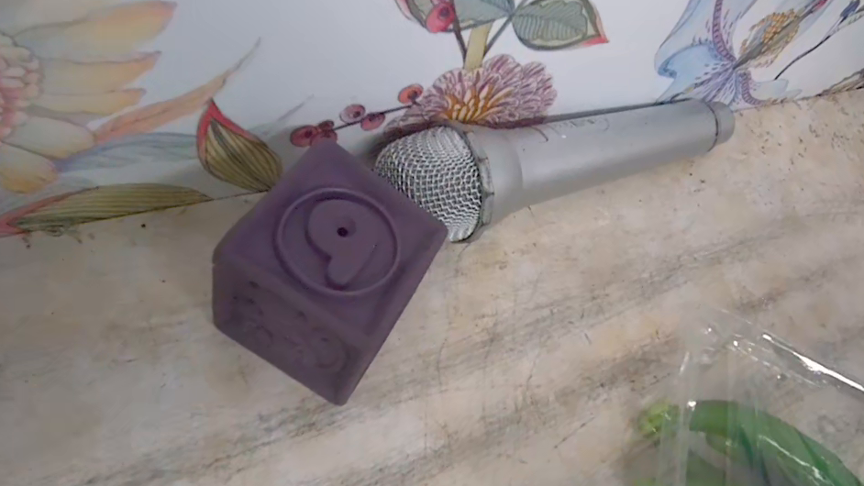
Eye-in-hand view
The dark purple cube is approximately 5.5 cm in width.
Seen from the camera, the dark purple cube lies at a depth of 19.6 cm.
